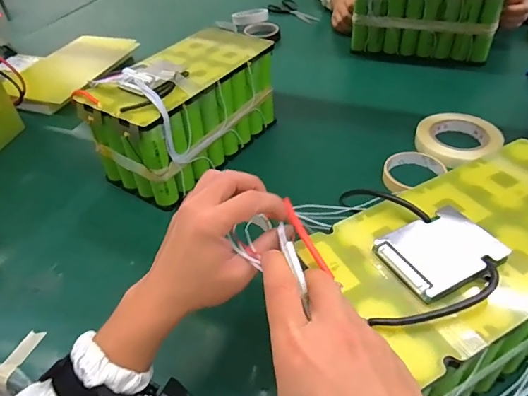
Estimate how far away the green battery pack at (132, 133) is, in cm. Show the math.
Edges: (91, 132), (274, 43)
Physical size: about 31.2 cm
Size in pixels = sqrt((274 - 91)^2 + (132 - 43)^2) = 203 px
Focal length: about 420 px
Distance from the camera = focal length * physical size / size in pixels = 420 * 31.2 / 203 = 64.6 cm
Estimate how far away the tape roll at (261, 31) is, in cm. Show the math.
Edges: (244, 28), (280, 37)
Physical size: about 9.2 cm
Size in pixels = sqrt((280 - 244)^2 + (37 - 28)^2) = 37 px
Distance from the camera = focal length * physical size / size in pixels = 420 * 9.2 / 37 = 104.4 cm
